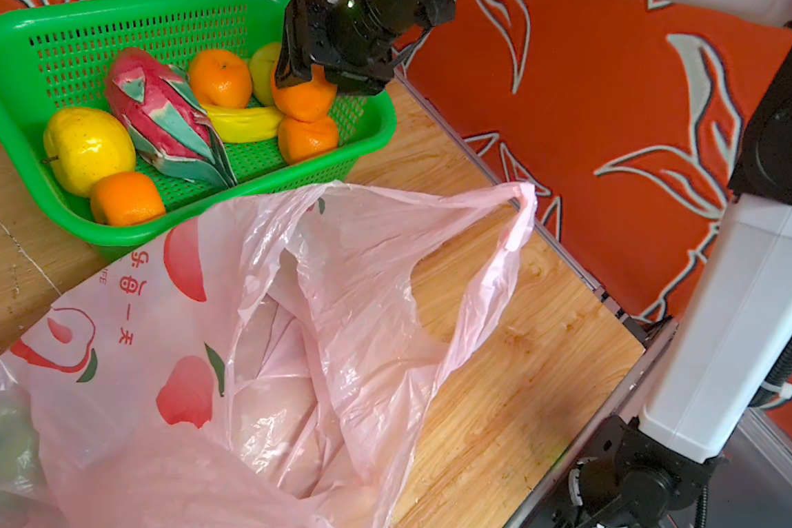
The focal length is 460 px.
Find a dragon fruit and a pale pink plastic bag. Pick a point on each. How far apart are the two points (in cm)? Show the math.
Dragon fruit: pixel (154, 103), depth ≈ 45.3 cm
Pale pink plastic bag: pixel (260, 445), depth ≈ 41.3 cm
Gap across the image ≈ 32.2 cm
Depth gap = 45.3 − 41.3 = 4.0 cm
Distance = √(gap across the image² + depth gap²) = √(32.2² + 4.0²) = 32.4 cm
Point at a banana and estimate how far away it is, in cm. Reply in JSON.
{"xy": [242, 123], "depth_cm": 54.1}
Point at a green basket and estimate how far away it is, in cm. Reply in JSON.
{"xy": [35, 57], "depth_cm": 45.4}
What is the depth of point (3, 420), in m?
0.306
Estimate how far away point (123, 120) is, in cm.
45.9
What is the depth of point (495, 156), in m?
0.747
